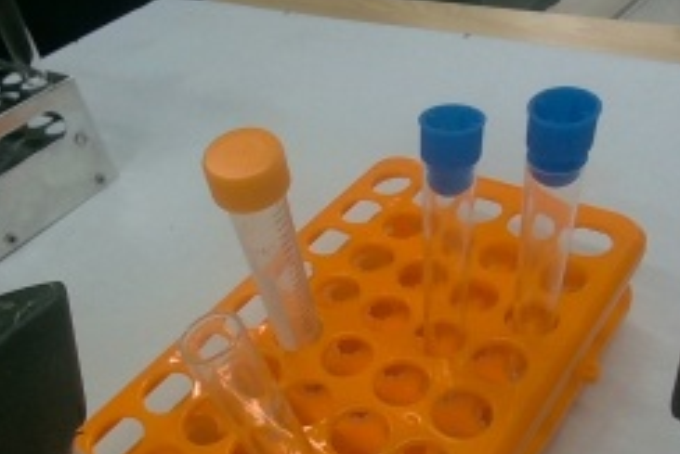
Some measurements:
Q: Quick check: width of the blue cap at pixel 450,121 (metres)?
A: 0.014 m
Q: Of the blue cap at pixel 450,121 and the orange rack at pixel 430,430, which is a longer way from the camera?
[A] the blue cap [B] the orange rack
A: [B] the orange rack
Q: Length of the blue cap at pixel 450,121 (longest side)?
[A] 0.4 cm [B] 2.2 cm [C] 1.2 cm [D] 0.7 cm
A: [B] 2.2 cm
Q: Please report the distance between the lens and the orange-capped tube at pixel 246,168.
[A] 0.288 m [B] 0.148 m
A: [B] 0.148 m
